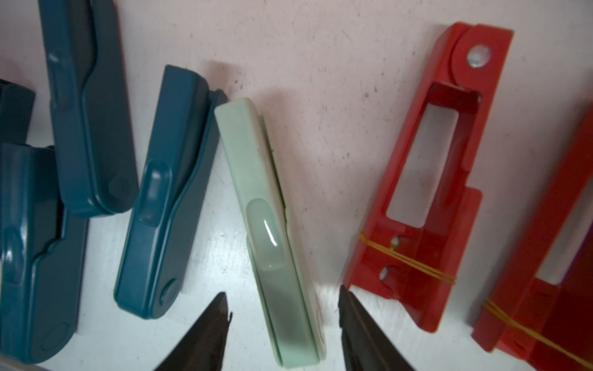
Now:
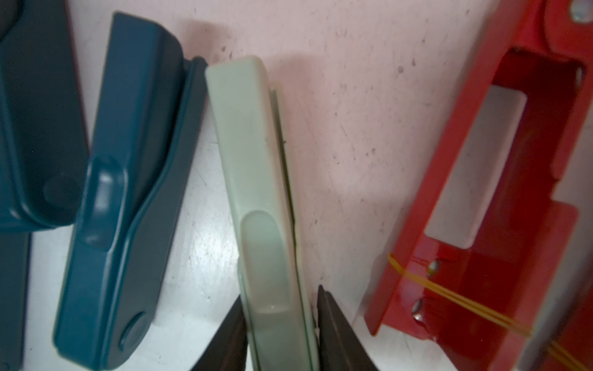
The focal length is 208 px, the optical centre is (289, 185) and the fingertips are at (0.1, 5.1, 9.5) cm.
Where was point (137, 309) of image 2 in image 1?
[171, 276]
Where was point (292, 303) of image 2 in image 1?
[286, 263]
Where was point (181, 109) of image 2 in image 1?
[207, 127]
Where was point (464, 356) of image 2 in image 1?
[416, 309]
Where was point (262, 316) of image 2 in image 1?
[265, 273]
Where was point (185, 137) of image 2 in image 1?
[209, 146]
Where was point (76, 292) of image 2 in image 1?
[132, 257]
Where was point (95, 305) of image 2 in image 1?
[146, 267]
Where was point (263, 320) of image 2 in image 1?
[266, 275]
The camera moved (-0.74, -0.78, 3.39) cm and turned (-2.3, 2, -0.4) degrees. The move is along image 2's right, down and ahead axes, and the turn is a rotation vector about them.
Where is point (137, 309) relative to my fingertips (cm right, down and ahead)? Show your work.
Same point in image 1: (171, 276)
Lens distortion: small
With the camera's turn undone = (171, 276) rotated by (2.3, -2, 0.4) degrees = (163, 267)
Disparity in y = 267 - 309 = -42 px
Pixels from centre = 267 - 185 = 82 px
Depth = (focal length × move down - pixels from centre × move ahead) / disparity = (208 × (-0.78) - 82 × 3.39) / (-42) = (-162.24 - 277.98) / (-42) = -440.22 / (-42) = 10.5 cm
Right of the camera ≈ -7.7 cm
Down from the camera ≈ 5.8 cm
Offset = (right, down, depth) - fingertips = (-7.7, 5.8, 10.5) - (0.1, 5.1, 9.5) = (-7.8, 0.7, 1.0) cm
Between the fingers? no
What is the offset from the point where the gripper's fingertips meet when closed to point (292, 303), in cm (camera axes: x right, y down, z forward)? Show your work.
Same point in image 1: (286, 263)
Lens distortion: small
With the camera's turn undone = (286, 263) rotated by (2.3, -2, 0.4) degrees = (278, 254)
Disparity in y = 254 - 303 = -49 px
Pixels from centre = 254 - 185 = 69 px
Depth = (focal length × move down - pixels from centre × move ahead) / disparity = (208 × (-0.78) - 69 × 3.39) / (-49) = (-162.24 - 233.91) / (-49) = -396.15 / (-49) = 8.1 cm
Right of the camera ≈ 0.1 cm
Down from the camera ≈ 4.3 cm
Offset = (right, down, depth) - fingertips = (0.1, 4.3, 8.1) - (0.1, 5.1, 9.5) = (0.0, -0.8, -1.4) cm
Between the fingers? maybe
